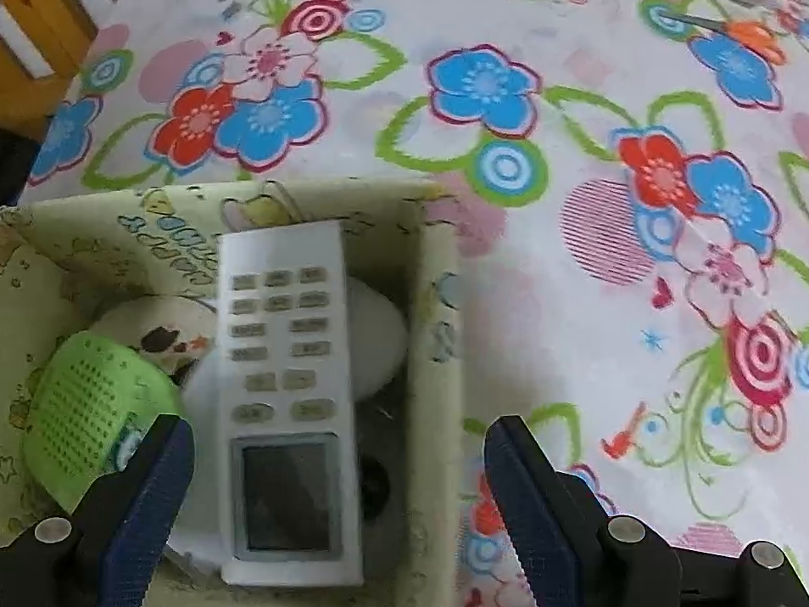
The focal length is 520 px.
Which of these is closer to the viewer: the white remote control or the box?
The white remote control.
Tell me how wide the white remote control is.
About 1.7 inches.
